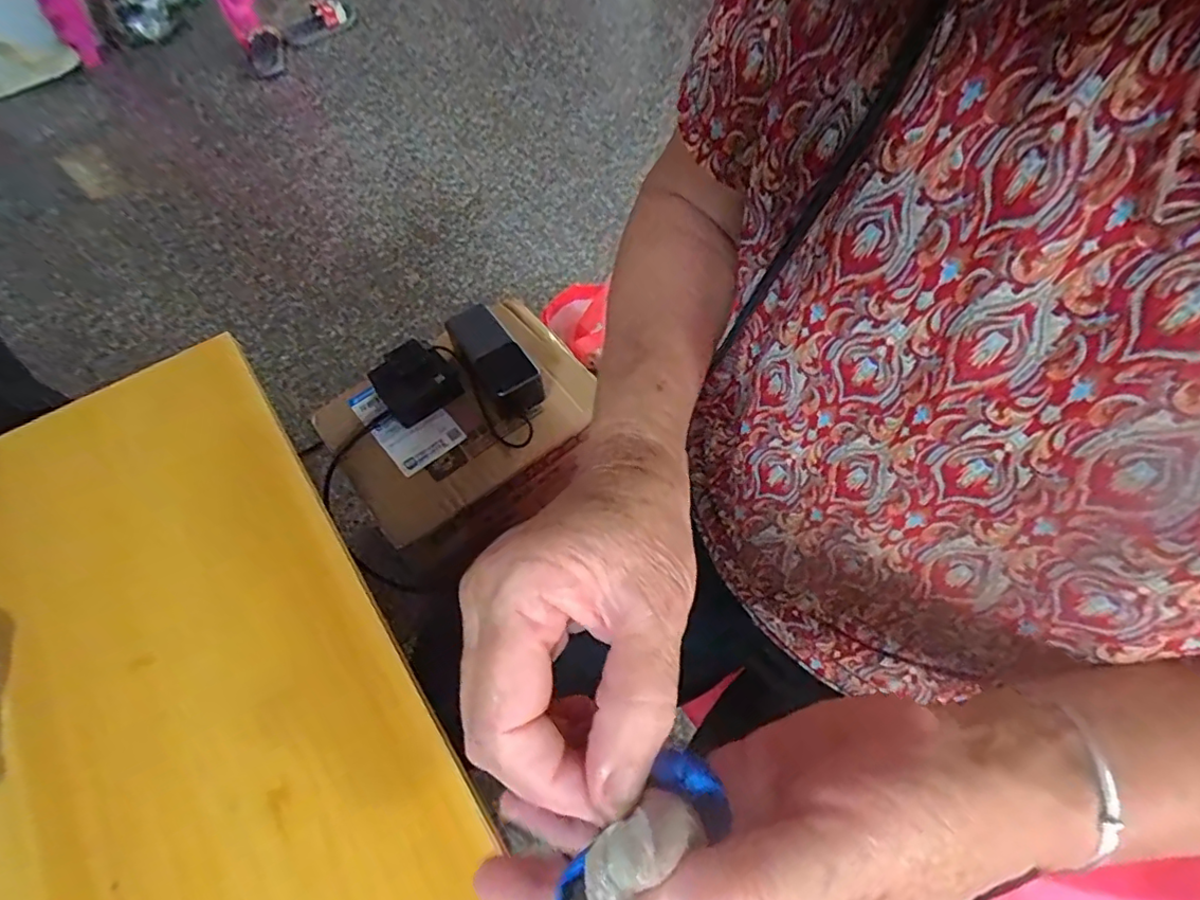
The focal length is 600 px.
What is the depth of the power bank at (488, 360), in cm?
63.8
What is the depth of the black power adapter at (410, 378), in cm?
64.4
